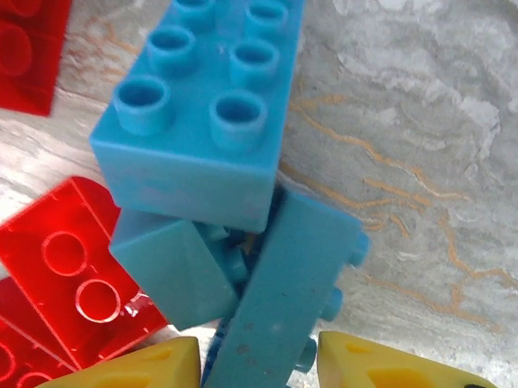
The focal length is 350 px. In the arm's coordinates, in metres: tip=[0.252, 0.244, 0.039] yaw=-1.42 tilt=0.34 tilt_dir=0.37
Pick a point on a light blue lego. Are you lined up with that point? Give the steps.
Light blue lego: pixel (272, 307)
Where the gripper would land: (258, 350)
Offset right in the image: about 0.004 m
Offset up in the image: about 0.015 m
Image right, in the arm's axes = (cos(yaw), sin(yaw)) = (cos(-1.42), sin(-1.42)) = (0.150, -0.989)
Image up, in the arm's axes = (-sin(yaw), cos(yaw)) = (0.989, 0.150)
Move = offset right * image right + offset up * image up = 0.004 * (0.150, -0.989) + 0.015 * (0.989, 0.150) = (0.015, -0.002) m
Target = tip + move = (0.252, 0.244) + (0.015, -0.002) = (0.267, 0.242) m
Distance to move = sqrt(0.015^2 + (-0.002)^2) = 0.015 m
Lined up (within 0.02 m)? 0.015 < 0.02, so yes
